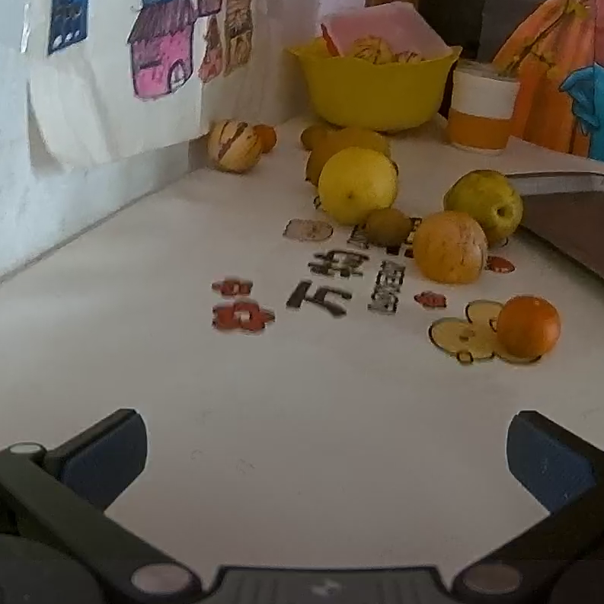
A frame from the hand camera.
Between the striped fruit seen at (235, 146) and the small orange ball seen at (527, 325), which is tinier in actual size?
the small orange ball
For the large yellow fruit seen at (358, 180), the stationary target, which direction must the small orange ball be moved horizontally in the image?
left
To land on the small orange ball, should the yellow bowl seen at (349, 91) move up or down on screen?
down
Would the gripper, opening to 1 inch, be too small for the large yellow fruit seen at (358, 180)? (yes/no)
yes
